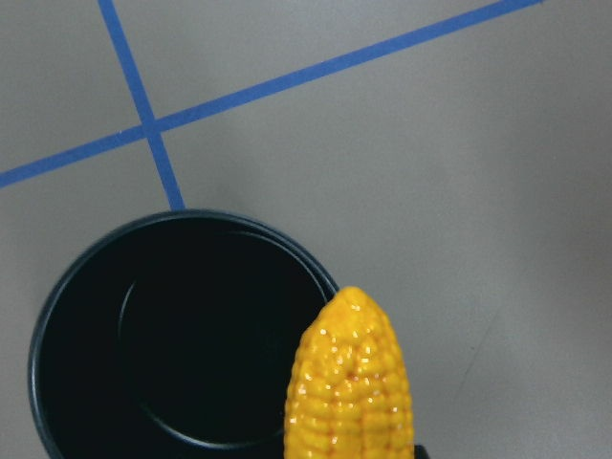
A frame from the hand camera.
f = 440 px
[request] What's the range from the camera to the point at 513,169? (Unit: centimeters)
[reply] ~31.4 centimetres
[request] From where this photo was taken, how far away is the point at 313,20? (Unit: centimeters)
[reply] ~31.4 centimetres
[request] Does the point at 297,254 appear closer to the camera than the point at 235,125 in this picture?
[reply] yes
[request] Find the depth of the point at 281,107. (Unit: centimeters)
[reply] ~31.4 centimetres
[request] I'd like the distance from the camera to the point at 64,207. (Unit: centimeters)
[reply] ~31.4 centimetres
[request] How far does the camera sit from the point at 153,370? (Unit: centimeters)
[reply] ~30.4 centimetres
